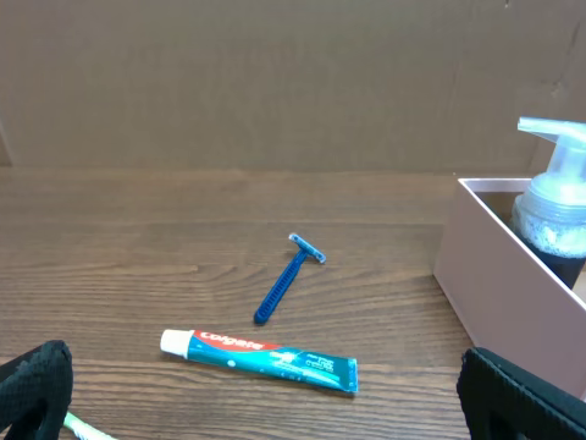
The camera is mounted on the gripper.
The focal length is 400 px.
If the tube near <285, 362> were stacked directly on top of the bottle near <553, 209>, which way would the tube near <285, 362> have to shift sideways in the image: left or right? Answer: right
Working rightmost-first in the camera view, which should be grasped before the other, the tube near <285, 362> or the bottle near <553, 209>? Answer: the bottle
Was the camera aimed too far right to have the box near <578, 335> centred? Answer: no
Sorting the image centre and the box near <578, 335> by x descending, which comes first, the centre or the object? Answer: the object
